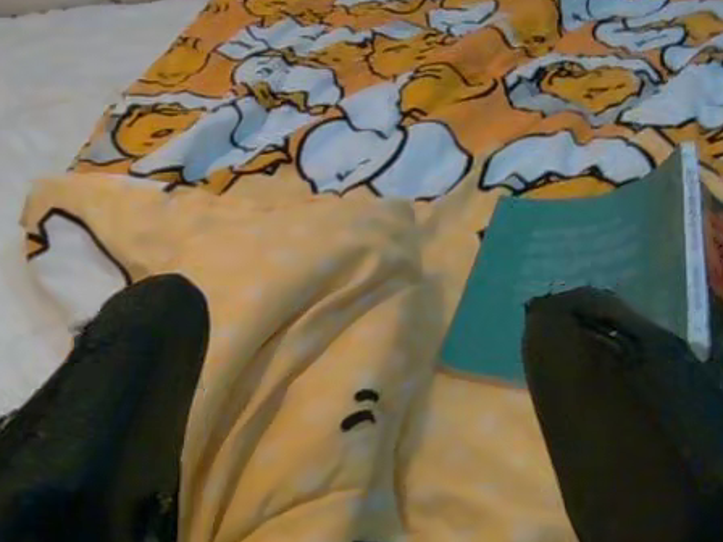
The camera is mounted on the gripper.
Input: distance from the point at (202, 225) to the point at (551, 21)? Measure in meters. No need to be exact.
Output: 0.65 m
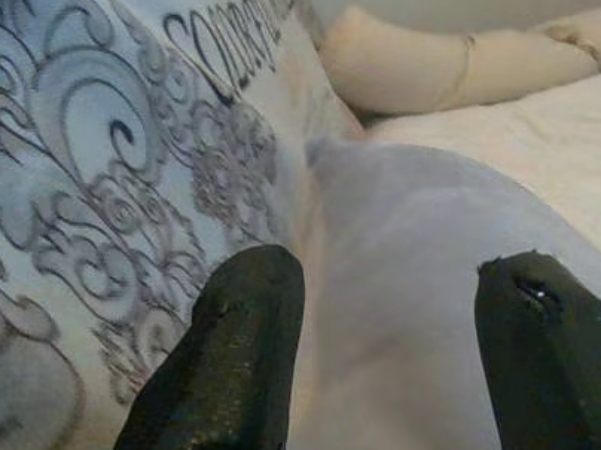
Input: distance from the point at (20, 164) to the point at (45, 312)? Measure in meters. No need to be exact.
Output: 0.04 m
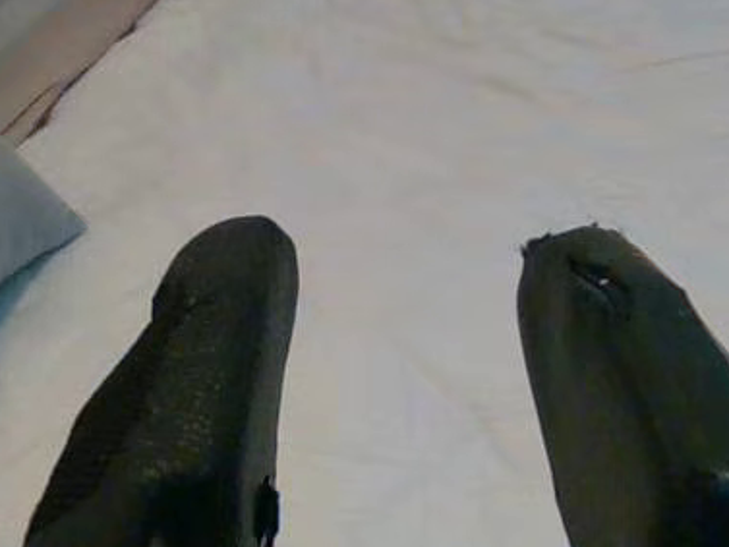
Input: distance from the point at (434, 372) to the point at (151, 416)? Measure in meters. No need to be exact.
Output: 0.38 m
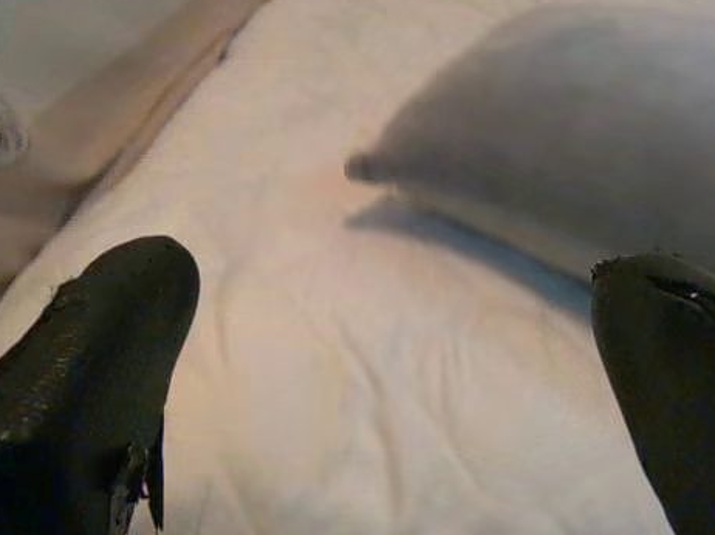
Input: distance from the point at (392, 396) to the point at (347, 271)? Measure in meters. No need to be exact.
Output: 0.11 m
